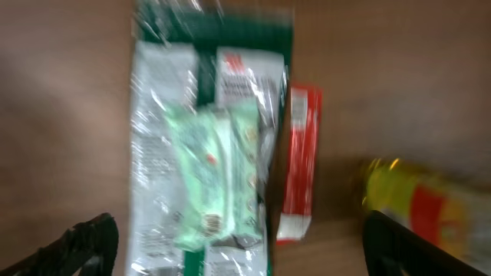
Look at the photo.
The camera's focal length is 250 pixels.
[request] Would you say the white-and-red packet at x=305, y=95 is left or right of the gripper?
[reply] right
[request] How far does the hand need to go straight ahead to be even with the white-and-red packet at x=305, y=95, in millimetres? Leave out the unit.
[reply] 160
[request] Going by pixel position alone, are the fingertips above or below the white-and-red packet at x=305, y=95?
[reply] below
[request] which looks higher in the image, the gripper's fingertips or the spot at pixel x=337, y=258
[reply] the gripper's fingertips
